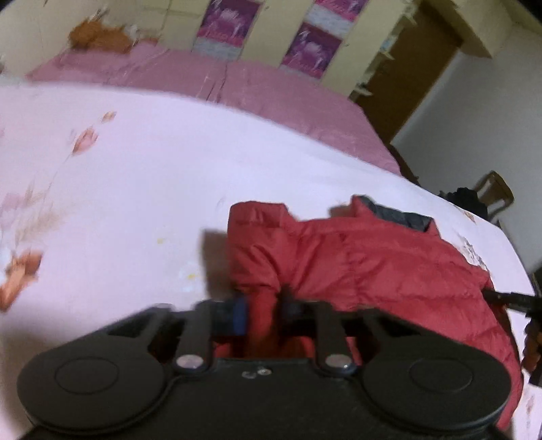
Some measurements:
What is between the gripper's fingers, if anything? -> Part of a piece of clothing made of red fabric is between the fingers, though it's hard to tell if it's gripped firmly.
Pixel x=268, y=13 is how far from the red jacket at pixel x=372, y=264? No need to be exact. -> 2.1 metres
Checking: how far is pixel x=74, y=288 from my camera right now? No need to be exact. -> 0.1 metres
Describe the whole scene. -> A shiny red garment lies bunched on a pale surface with faint floral marks, with a black gripper in the foreground. Behind the surface is a long pink seat with purple patterned pieces along its back. Another dark mechanical part reaches in from the right edge, near the garment.
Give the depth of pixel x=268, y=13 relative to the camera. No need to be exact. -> 1.4 metres
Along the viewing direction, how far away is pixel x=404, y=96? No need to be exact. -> 2.4 metres
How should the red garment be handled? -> Pinch the fabric gently and lift slowly.
